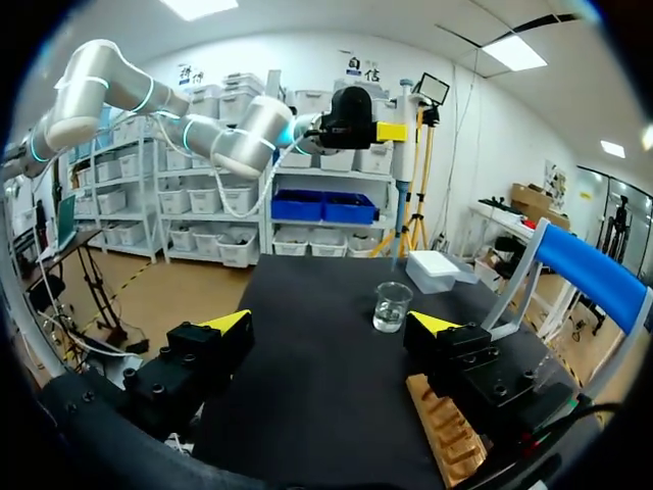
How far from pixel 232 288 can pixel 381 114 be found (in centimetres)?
189.0

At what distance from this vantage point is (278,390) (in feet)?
0.815

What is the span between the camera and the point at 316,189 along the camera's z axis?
2245 millimetres

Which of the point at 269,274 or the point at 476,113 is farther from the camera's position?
the point at 476,113

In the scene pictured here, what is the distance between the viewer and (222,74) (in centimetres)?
164.6

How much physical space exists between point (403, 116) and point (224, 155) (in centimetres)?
32.3

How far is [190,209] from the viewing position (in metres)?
1.785

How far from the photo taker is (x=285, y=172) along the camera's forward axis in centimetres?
161.4

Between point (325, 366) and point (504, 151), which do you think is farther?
point (504, 151)

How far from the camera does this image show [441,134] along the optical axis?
207.2cm

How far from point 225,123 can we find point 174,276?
146.9 centimetres

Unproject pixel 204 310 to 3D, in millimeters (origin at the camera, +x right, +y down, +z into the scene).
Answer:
(-937, 538, 1334)

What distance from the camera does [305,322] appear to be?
15.68 inches

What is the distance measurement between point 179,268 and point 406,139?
2.269m

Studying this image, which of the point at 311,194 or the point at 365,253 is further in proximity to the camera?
the point at 311,194

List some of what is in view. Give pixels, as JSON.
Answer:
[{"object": "beaker", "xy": [391, 306]}, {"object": "rack", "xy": [449, 433]}]

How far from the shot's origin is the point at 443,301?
471 mm

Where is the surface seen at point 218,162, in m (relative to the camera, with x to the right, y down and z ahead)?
(-0.225, -0.151, 0.372)
